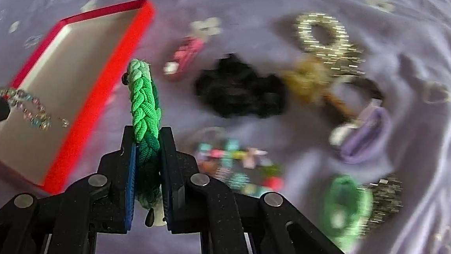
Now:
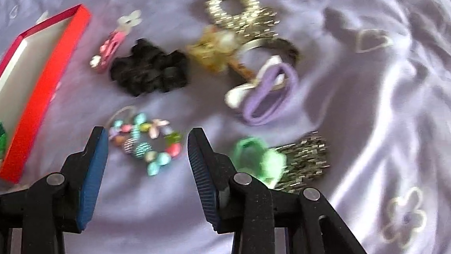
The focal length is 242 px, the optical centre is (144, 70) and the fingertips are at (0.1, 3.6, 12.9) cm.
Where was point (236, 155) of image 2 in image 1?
[332, 192]
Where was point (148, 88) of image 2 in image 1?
[242, 111]
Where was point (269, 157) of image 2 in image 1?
[365, 196]
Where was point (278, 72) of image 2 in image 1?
[377, 115]
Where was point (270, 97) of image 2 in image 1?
[366, 138]
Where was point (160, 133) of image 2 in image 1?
[257, 163]
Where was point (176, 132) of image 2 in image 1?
[275, 164]
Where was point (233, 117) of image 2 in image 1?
[329, 153]
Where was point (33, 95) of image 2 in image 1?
[89, 96]
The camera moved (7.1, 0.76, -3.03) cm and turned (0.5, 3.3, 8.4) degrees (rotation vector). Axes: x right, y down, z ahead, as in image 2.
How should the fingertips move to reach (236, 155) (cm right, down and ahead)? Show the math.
In image 1: (332, 192)
Lens distortion: too large to triangulate
Depth: about 14.8 cm
Right of the camera: about 6.2 cm
Down from the camera: about 5.7 cm
From the fingertips = (right, down, depth) - fingertips = (6.2, 5.7, 14.8) - (0.1, 3.6, 12.9) = (6.1, 2.1, 1.9) cm
Between the fingers? no
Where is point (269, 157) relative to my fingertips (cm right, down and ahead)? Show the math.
In image 1: (365, 196)
Lens distortion: too large to triangulate
Depth: about 12.7 cm
Right of the camera: about 7.6 cm
Down from the camera: about 5.3 cm
From the fingertips = (right, down, depth) - fingertips = (7.6, 5.3, 12.7) - (0.1, 3.6, 12.9) = (7.5, 1.7, -0.2) cm
Between the fingers? no
